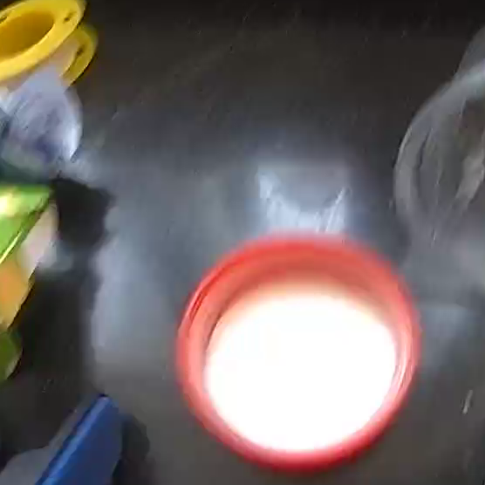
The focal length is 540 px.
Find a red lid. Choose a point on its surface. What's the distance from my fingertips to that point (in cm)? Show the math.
Where the fingertips would meet: pixel (320, 407), depth ≈ 12.9 cm
Red lid: pixel (331, 262), depth ≈ 12.6 cm
Forward = object depth - fingertip depth = 12.6 - 12.9 = -0.3 cm
Right of the fingertips ≈ 0.2 cm
Down from the fingertips ≈ -3.6 cm
Straight-line distance = √(forward² + right² + down²) = √((-0.3)² + 0.2² + (-3.6)²) = 3.6 cm
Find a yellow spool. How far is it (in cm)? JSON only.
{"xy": [40, 30], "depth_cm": 18.8}
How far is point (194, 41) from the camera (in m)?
0.20
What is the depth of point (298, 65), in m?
0.19
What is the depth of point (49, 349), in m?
0.13
